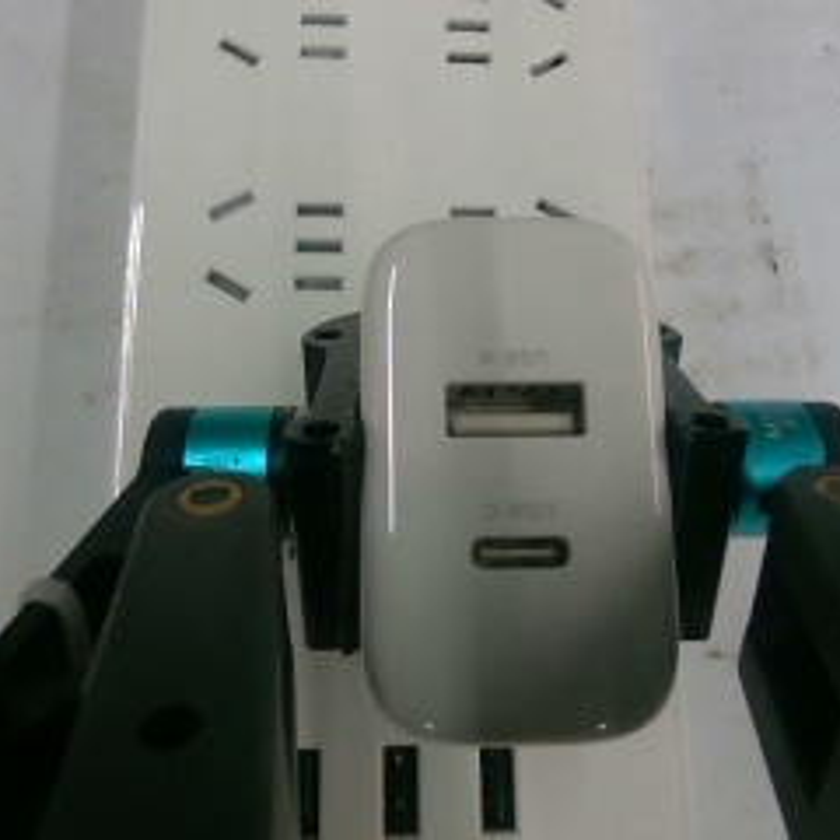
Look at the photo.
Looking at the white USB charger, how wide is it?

Probably around 3.4 cm.

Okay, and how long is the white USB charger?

Around 6.0 cm, longest side.

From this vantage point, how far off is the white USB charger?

Its depth is about 8.5 cm.

